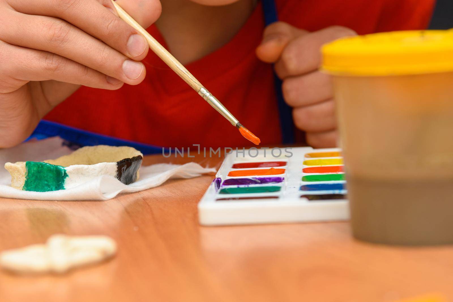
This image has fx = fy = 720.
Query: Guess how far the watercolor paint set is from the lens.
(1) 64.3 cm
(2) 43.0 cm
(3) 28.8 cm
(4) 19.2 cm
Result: 2
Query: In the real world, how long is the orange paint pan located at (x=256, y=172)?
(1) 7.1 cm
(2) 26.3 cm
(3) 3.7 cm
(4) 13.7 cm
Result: 3
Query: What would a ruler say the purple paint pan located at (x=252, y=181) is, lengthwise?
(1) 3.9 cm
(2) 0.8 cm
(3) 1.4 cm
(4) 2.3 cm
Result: 1
